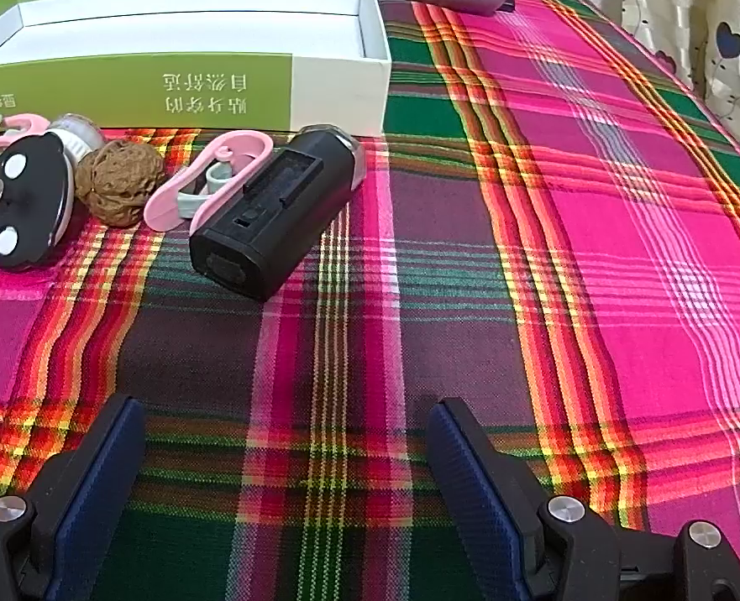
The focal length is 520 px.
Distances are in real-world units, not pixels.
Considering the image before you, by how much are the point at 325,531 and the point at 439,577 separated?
0.091 feet

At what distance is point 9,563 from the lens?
54mm

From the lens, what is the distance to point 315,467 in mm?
115

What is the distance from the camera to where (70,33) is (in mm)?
250

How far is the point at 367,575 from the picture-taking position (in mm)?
101

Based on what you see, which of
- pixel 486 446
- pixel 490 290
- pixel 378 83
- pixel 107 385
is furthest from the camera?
pixel 378 83

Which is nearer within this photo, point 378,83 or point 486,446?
point 486,446

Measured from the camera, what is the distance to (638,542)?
0.074 meters

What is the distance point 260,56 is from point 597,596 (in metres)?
0.184

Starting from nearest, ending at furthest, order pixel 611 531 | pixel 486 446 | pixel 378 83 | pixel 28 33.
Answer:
pixel 611 531 < pixel 486 446 < pixel 378 83 < pixel 28 33

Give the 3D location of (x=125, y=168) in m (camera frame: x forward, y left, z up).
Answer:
(0.137, 0.072, 0.039)

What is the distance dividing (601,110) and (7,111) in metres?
0.298

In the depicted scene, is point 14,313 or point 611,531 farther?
point 14,313

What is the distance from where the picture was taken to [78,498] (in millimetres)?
71

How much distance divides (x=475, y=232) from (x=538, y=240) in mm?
24

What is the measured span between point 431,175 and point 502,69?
0.126 meters

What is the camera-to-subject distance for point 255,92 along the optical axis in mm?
182

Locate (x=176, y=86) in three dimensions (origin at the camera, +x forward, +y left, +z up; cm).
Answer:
(17.6, 7.2, 8.2)

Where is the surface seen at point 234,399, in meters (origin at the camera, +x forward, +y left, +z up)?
(0.124, 0.033, -0.025)

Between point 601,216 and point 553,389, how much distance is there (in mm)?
89

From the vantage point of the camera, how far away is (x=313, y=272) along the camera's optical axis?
15.4 centimetres

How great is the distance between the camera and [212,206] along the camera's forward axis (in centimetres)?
14.6

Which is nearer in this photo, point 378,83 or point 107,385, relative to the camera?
point 107,385
